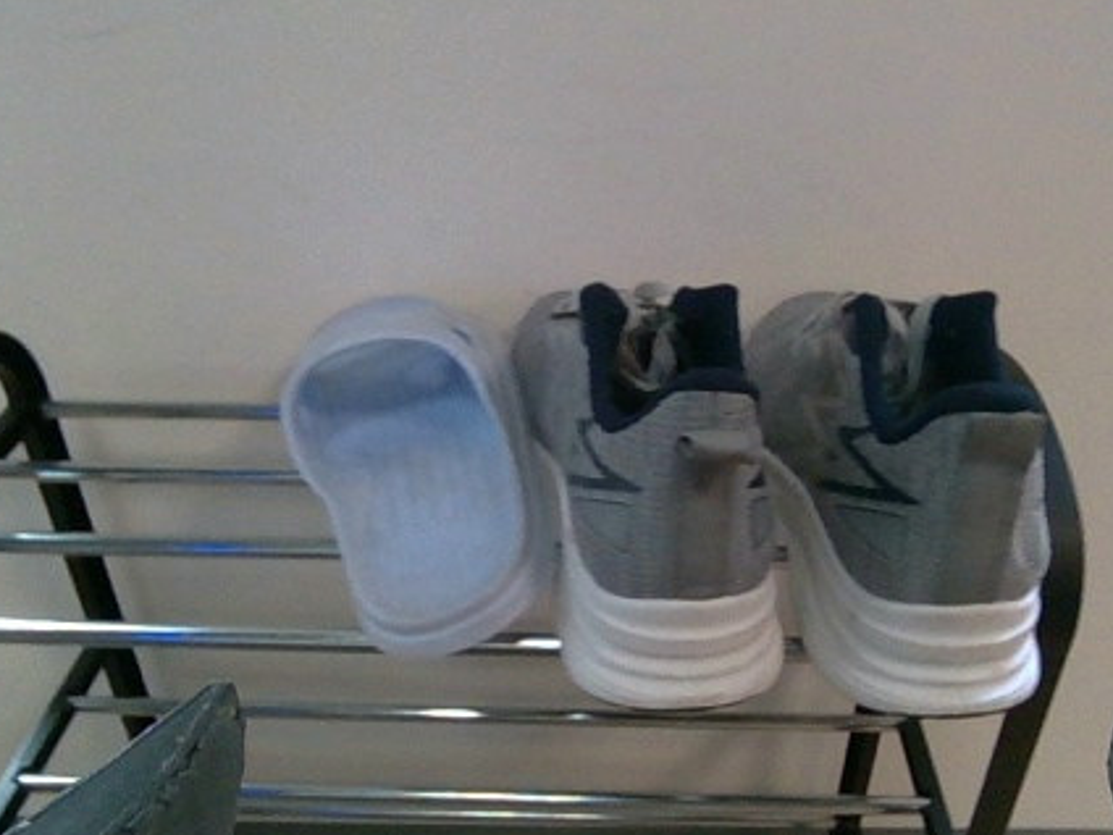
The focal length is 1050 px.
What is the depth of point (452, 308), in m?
0.54
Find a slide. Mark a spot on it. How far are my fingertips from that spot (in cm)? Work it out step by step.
Where the fingertips would meet: pixel (676, 722), depth ≈ 10.0 cm
Slide: pixel (410, 502), depth ≈ 43.1 cm
Forward = object depth - fingertip depth = 43.1 - 10.0 = 33.1 cm
Right of the fingertips ≈ -8.3 cm
Down from the fingertips ≈ -1.6 cm
Straight-line distance = √(forward² + right² + down²) = √(33.1² + (-8.3)² + (-1.6)²) = 34.2 cm
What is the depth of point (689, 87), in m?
0.49
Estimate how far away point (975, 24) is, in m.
0.47
